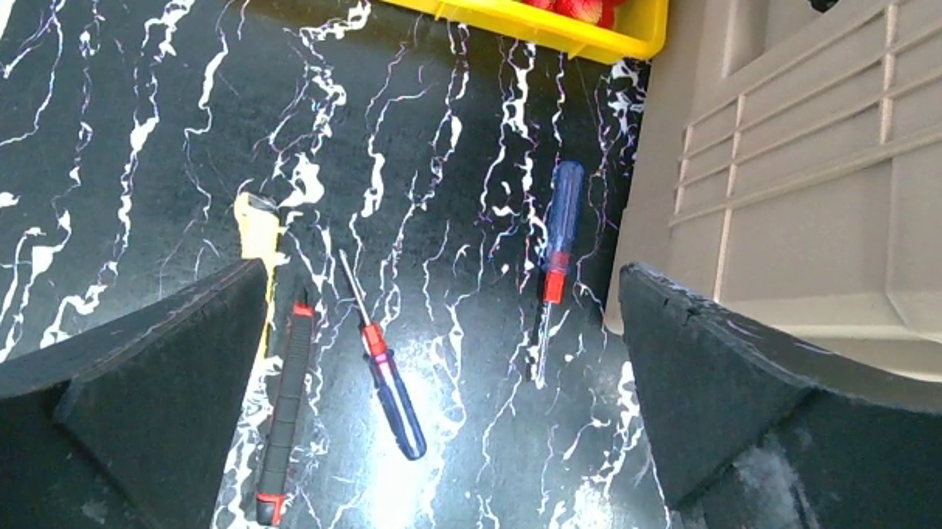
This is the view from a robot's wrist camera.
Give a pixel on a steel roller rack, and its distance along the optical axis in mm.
The camera can't see the steel roller rack from here.

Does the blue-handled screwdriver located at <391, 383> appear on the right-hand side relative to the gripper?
no

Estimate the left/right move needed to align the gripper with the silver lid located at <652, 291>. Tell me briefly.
I don't see the silver lid anywhere in the frame.

